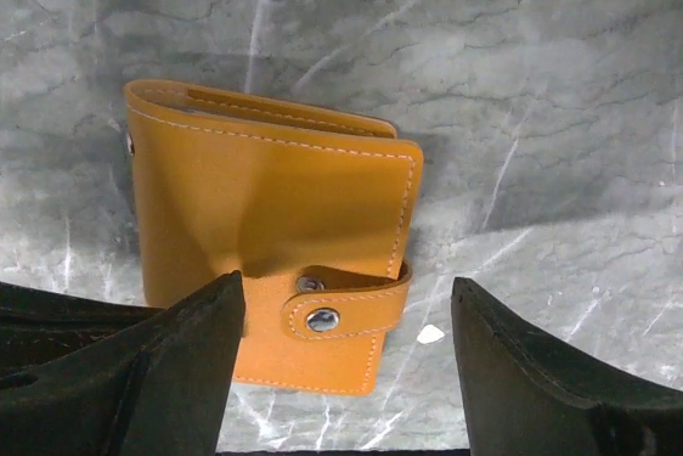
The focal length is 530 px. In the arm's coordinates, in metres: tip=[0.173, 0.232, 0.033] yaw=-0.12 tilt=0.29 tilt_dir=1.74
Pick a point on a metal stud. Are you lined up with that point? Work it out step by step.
Metal stud: pixel (322, 320)
Going straight down, the gripper lands at: (347, 273)
Offset right in the image ~ -0.007 m
Offset up in the image ~ -0.013 m
Image right, in the arm's axes = (cos(yaw), sin(yaw)) = (cos(-0.12), sin(-0.12)) = (0.993, -0.120)
Image up, in the arm's axes = (-sin(yaw), cos(yaw)) = (0.120, 0.993)
Move = offset right * image right + offset up * image up = -0.007 * (0.993, -0.120) + (-0.013) * (0.120, 0.993) = (-0.009, -0.012) m
Goal = tip + move = (0.173, 0.232) + (-0.009, -0.012) = (0.164, 0.220) m
Length of the move = sqrt((-0.009)**2 + (-0.012)**2) = 0.015 m
Lined up (within 0.02 m)? 0.015 < 0.02, so yes
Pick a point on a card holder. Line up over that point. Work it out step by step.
Card holder: pixel (278, 180)
Going straight down, the gripper lands at: (347, 273)
Offset right in the image ~ -0.017 m
Offset up in the image ~ 0.030 m
Image right, in the arm's axes = (cos(yaw), sin(yaw)) = (cos(-0.12), sin(-0.12)) = (0.993, -0.120)
Image up, in the arm's axes = (-sin(yaw), cos(yaw)) = (0.120, 0.993)
Move = offset right * image right + offset up * image up = -0.017 * (0.993, -0.120) + 0.030 * (0.120, 0.993) = (-0.013, 0.032) m
Goal = tip + move = (0.173, 0.232) + (-0.013, 0.032) = (0.160, 0.264) m
Length of the move = sqrt((-0.013)**2 + 0.032**2) = 0.035 m
Lined up before the move (within 0.02 m)? 0.035 >= 0.02, so no
